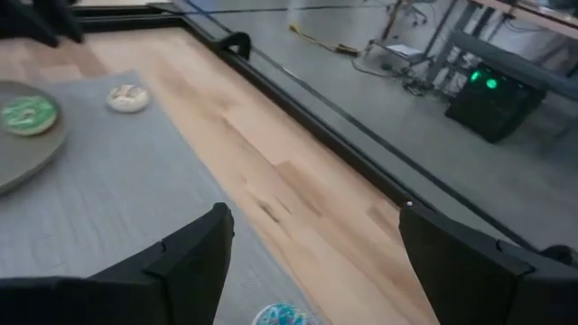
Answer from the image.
**Say whether the small green donut @ (x=29, y=113) is less than 10 centimeters from the pincer tips.
a. No
b. Yes**
a.

**Say whether the grey round plate @ (x=27, y=152) is less than 60 centimeters from the pincer tips.
a. Yes
b. No**
a.

